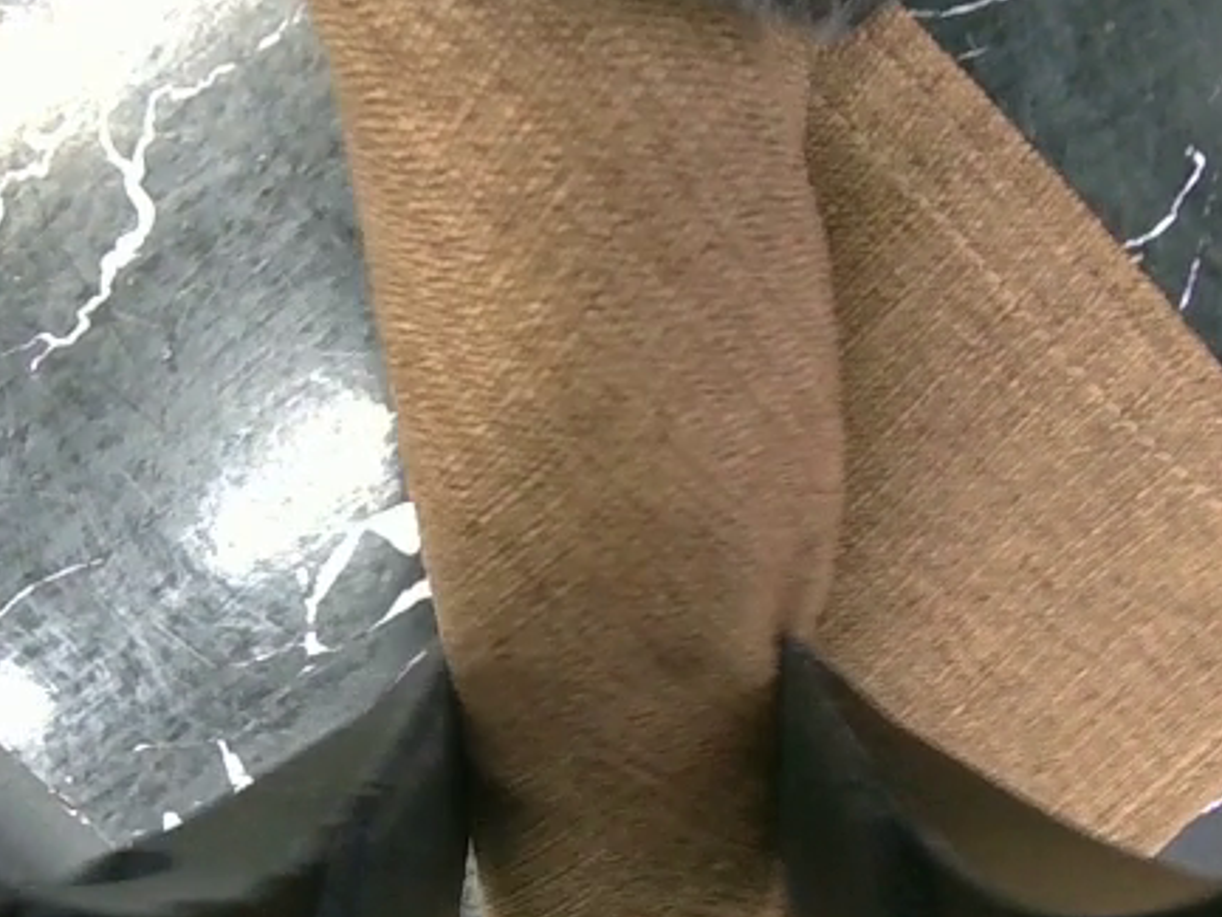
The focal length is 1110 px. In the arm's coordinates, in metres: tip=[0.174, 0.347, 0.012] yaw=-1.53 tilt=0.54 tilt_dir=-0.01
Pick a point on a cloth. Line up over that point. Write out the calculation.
Cloth: at (766, 348)
Going straight down, the gripper lands at: (621, 658)
Gap right in the image ≈ 0.015 m
Gap up in the image ≈ 0.045 m
Image right, in the arm's axes = (cos(yaw), sin(yaw)) = (cos(-1.53), sin(-1.53)) = (0.041, -0.999)
Image up, in the arm's axes = (-sin(yaw), cos(yaw)) = (0.999, 0.041)
Move = gap right · image right + gap up · image up = 0.015 · (0.041, -0.999) + 0.045 · (0.999, 0.041) = (0.046, -0.013) m
Target = tip + move = (0.174, 0.347) + (0.046, -0.013) = (0.220, 0.334) m
Length of the move = √(0.046² + (-0.013)²) = 0.048 m
Lined up already (within 0.02 m)? 0.048 ≥ 0.02, so no
